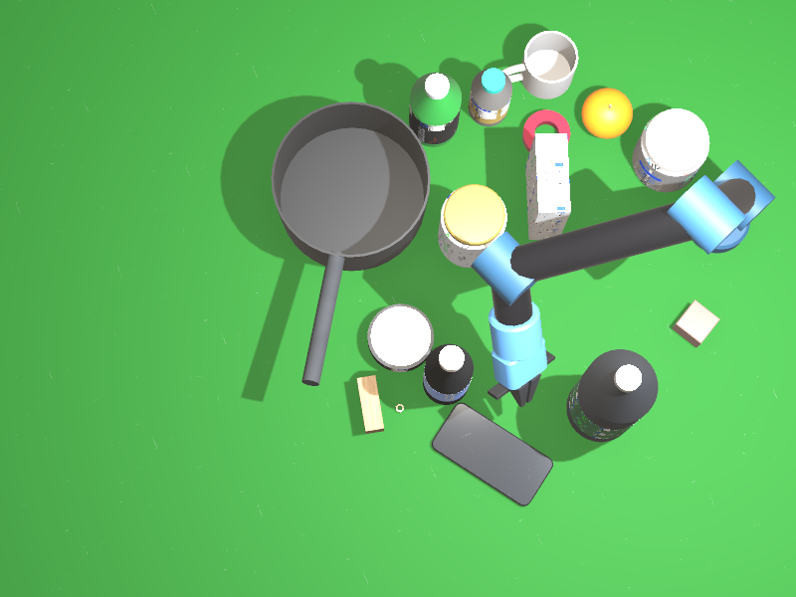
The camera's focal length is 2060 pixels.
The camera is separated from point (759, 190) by 2.50 metres.
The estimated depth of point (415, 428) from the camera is 2.65 metres.
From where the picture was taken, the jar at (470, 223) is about 2.54 metres away.
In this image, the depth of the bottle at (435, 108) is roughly 2.57 metres.
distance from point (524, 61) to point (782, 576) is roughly 0.74 metres
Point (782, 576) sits 2.63 metres from the camera.
